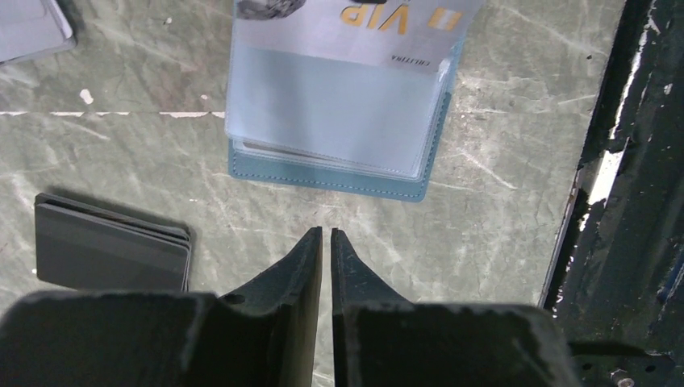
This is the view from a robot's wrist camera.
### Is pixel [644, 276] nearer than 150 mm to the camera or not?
Nope.

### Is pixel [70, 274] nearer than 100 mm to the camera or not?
Nope.

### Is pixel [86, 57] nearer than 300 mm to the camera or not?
Yep.

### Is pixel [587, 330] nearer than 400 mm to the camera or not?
Yep.

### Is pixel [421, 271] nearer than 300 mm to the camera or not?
Yep.

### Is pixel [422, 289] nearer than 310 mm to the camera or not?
Yep.

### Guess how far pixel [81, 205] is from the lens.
195 mm.

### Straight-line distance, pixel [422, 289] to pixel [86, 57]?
221 mm.

